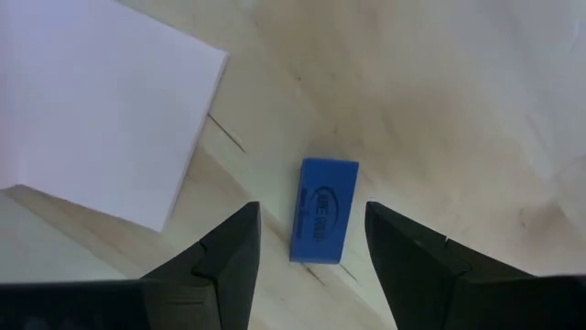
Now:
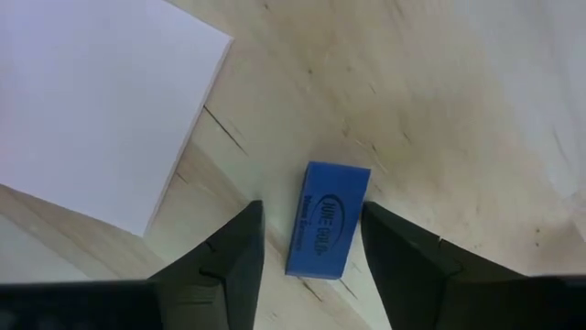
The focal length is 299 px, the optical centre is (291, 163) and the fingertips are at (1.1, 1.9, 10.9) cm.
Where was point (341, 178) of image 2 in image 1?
[333, 171]
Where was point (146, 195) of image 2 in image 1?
[163, 195]
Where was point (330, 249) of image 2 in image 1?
[327, 236]
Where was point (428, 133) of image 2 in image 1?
[409, 128]
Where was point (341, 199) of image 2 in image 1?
[334, 190]
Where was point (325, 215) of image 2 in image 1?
[320, 205]
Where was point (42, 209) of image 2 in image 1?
[75, 212]
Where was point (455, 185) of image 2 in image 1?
[439, 174]
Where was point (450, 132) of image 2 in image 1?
[429, 127]
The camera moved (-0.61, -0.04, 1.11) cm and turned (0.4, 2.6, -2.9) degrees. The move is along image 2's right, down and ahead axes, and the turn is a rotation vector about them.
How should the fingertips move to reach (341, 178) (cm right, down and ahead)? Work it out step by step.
Same point in image 1: (333, 171)
Lens distortion: small
Corrected for the turn = (333, 171) rotated by (-0.4, -2.6, 2.9) degrees = (319, 175)
Shift in x = 319 - 341 = -22 px
Pixels from centre = 319 - 291 = 28 px
Depth = (focal length * move right - pixels from centre * move ahead) / shift = (299 * (-0.61) - 28 * 1.11) / (-22) = (-182.39 - 31.08) / (-22) = -213.47 / (-22) = 9.7 cm
Right of the camera = (x - centre x) * depth / focal length = (341 - 291) * 9.7 / 299 = 1.6 cm
Down from the camera = (y - centre y) * depth / focal length = (178 - 163) * 9.7 / 299 = 0.5 cm
Offset = (right, down, depth) - fingertips = (1.6, 0.5, 9.7) - (1.1, 1.9, 10.9) = (0.5, -1.4, -1.2) cm
Would closing now pinch that exact spot? maybe
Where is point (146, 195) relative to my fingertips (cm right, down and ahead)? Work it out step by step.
Same point in image 1: (163, 195)
Lens distortion: small
Corrected for the turn = (163, 195) rotated by (-0.4, -2.6, 2.9) degrees = (145, 191)
Shift in y = 191 - 195 = -4 px, too small to triangulate
Estimated depth: about 9.3 cm
Right of the camera = (x - centre x) * depth / focal length = (146 - 291) * 9.3 / 299 = -4.5 cm
Down from the camera = (y - centre y) * depth / focal length = (195 - 163) * 9.3 / 299 = 1.0 cm
Offset = (right, down, depth) - fingertips = (-4.5, 1.0, 9.3) - (1.1, 1.9, 10.9) = (-5.6, -0.9, -1.6) cm
Would closing now pinch that exact spot? no
